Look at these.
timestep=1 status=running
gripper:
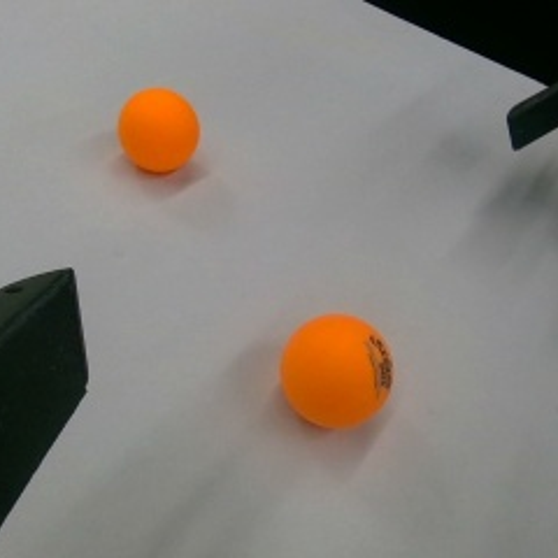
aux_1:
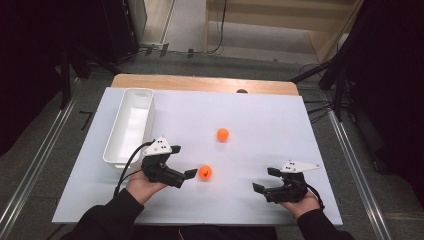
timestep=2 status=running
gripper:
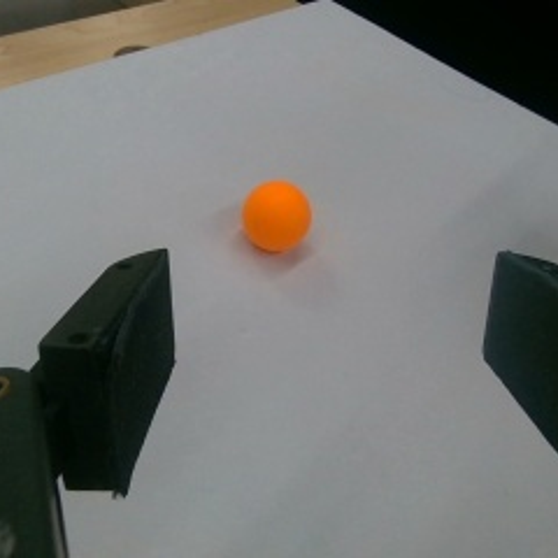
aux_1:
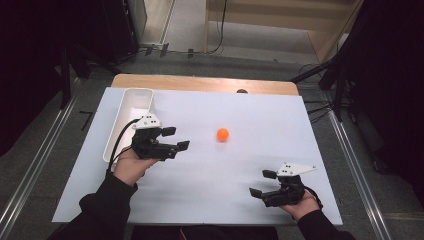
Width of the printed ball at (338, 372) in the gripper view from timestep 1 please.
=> Looks like 3.8 centimeters.
